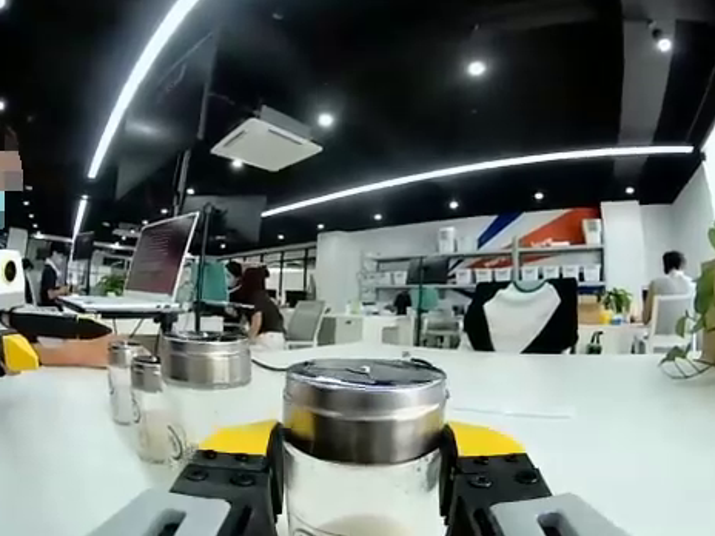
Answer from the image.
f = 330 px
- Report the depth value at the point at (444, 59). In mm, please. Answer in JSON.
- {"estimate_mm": 2386}
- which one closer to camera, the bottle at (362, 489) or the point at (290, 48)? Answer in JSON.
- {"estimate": "bottle at (362, 489)"}
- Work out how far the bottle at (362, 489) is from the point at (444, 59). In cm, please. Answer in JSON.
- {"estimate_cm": 310.2}
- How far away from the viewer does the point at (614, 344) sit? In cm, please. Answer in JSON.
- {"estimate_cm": 188.8}
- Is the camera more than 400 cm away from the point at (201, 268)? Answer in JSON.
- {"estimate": false}
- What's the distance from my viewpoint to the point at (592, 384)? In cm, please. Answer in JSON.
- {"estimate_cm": 45.7}
